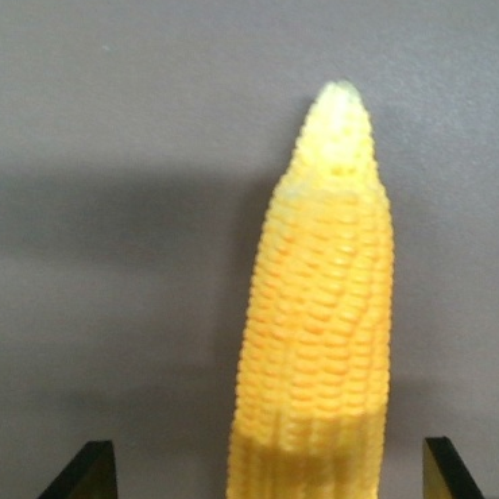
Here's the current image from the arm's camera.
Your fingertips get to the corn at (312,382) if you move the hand 1.2 centimetres to the right, 3.0 centimetres up and 2.4 centimetres back.
